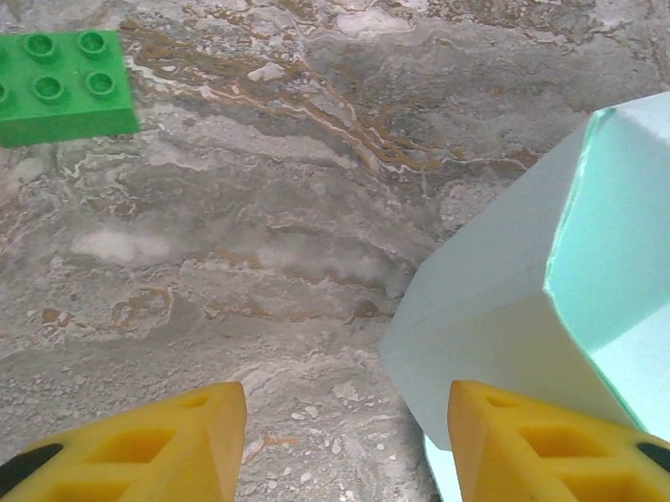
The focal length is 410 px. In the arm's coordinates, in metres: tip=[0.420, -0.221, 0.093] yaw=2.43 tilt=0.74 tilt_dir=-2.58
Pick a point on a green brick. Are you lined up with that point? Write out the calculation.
Green brick: at (63, 84)
Spot straight below the gripper: (298, 386)
Error right in the picture ~ -0.088 m
Error up in the picture ~ 0.101 m
Picture right, in the arm's axes = (cos(yaw), sin(yaw)) = (cos(2.43), sin(2.43)) = (-0.757, 0.653)
Picture up, in the arm's axes = (-sin(yaw), cos(yaw)) = (-0.653, -0.757)
Move = error right * picture right + error up * picture up = -0.088 * (-0.757, 0.653) + 0.101 * (-0.653, -0.757) = (0.001, -0.134) m
New position = tip + move = (0.420, -0.221) + (0.001, -0.134) = (0.421, -0.355) m
Length of the move = sqrt(0.001**2 + (-0.134)**2) = 0.134 m
Lined up (within 0.02 m)? 0.134 >= 0.02, so no
